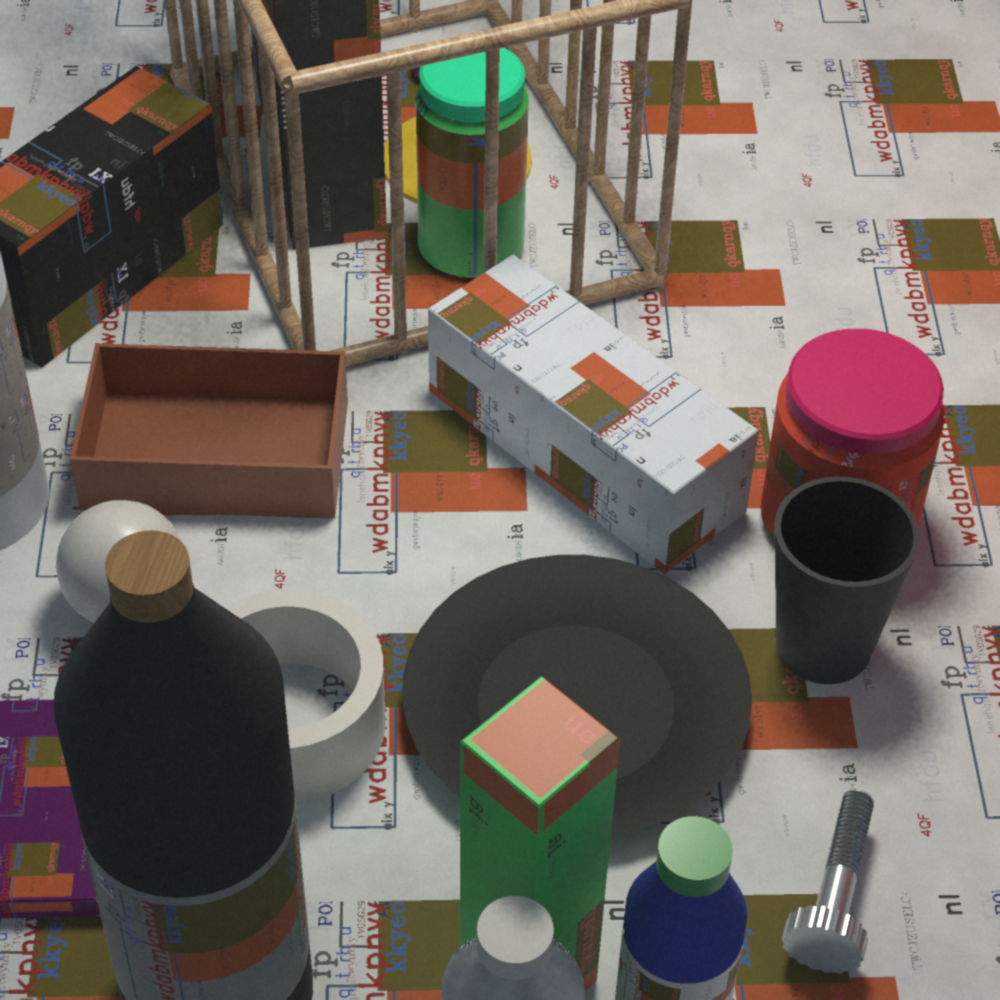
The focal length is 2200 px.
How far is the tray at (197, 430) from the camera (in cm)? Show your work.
Physical size ≈ 14.5 cm
Edge pixels: (77, 426), (343, 435)
Size in the image = √((343 − 77)² + (435 − 426)²) = 266 px
Distance = focal length × physical size ÷ size in the image = 2200 × 14.5 ÷ 266 = 119.9 cm
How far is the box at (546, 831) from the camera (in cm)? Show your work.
Physical size ≈ 6.4 cm
Edge pixels: (460, 823), (610, 837)
Size in the image = √((610 − 460)² + (837 − 823)²) = 151 px
Distance = focal length × physical size ÷ size in the image = 2200 × 6.4 ÷ 151 = 93.2 cm
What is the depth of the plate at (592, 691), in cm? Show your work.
Physical size ≈ 17.7 cm
Edge pixels: (411, 646), (747, 730)
Size in the image = √((747 − 411)² + (730 − 646)²) = 346 px
Distance = focal length × physical size ÷ size in the image = 2200 × 17.7 ÷ 346 = 112.5 cm
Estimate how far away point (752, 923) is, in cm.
104.8
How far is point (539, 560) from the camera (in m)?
1.172
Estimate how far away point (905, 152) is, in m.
1.425
